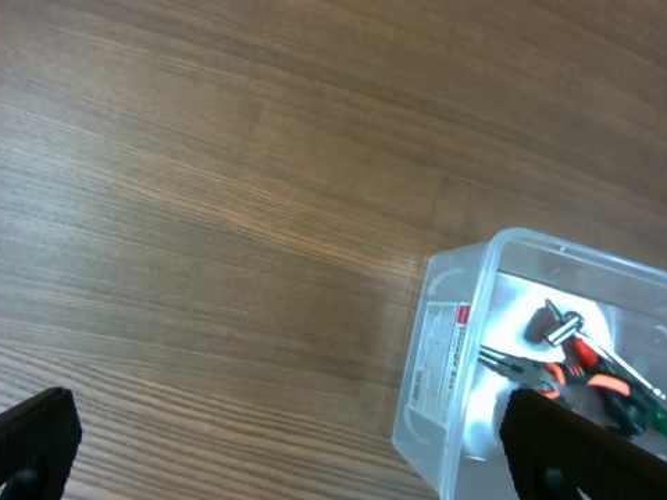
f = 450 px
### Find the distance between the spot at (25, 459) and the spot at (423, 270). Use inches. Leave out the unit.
13

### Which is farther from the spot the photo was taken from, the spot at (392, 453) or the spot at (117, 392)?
spot at (392, 453)

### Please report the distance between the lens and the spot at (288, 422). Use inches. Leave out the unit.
13

